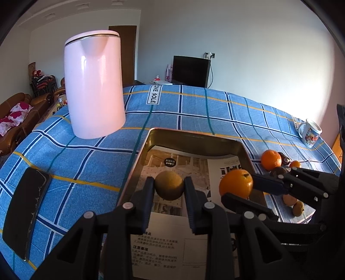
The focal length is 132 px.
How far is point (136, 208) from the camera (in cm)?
7.6
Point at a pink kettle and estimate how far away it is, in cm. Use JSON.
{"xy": [94, 85], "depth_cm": 18.9}
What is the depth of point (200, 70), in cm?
140.9
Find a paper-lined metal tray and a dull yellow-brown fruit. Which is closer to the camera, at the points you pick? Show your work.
Paper-lined metal tray: pixel (194, 137), depth ≈ 20.1 cm
Dull yellow-brown fruit: pixel (169, 187), depth ≈ 10.3 cm
Depths: 10.3 < 20.1
Closer: dull yellow-brown fruit
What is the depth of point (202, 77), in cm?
142.6
